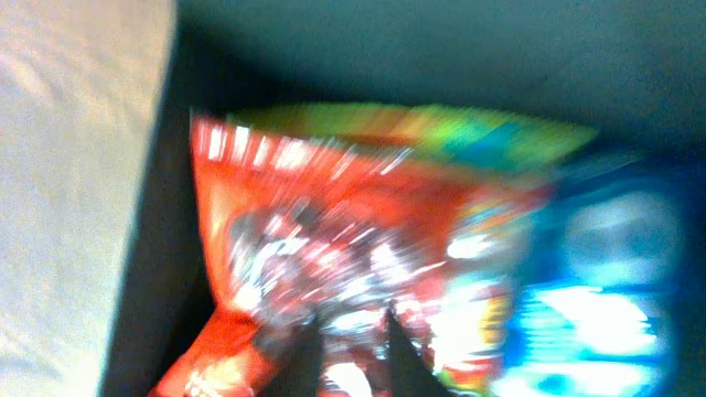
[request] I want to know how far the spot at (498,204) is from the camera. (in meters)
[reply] 0.135m
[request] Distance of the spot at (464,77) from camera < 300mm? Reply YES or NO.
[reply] YES
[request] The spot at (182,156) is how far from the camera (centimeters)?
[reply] 14.0cm
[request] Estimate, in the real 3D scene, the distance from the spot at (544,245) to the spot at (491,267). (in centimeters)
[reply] 2.0cm
